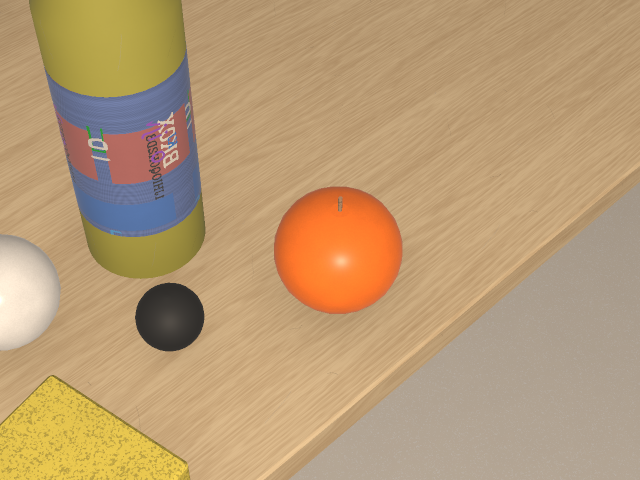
Where along the depth axis is the surface at (38, 297), counting from the camera? Use cm.

56.6 cm

What's the z-distance of the surface at (390, 264) from the camera? Use cm.

58.5 cm

please estimate depth for the ball near (169, 317)
Use cm.

57.3 cm

Please tell me the depth of the surface at (167, 256) as seen from the camera. Use cm.

62.7 cm

Tell me the distance from the camera to the surface at (152, 233). Use cm.

60.6 cm

How far is the surface at (135, 457) from where the picture was taken? Use cm.

52.8 cm

Find the distance between the surface at (33, 232) and the camera. Use cm.

65.9 cm

i need the depth for the surface at (81, 265)
Use cm.

64.2 cm

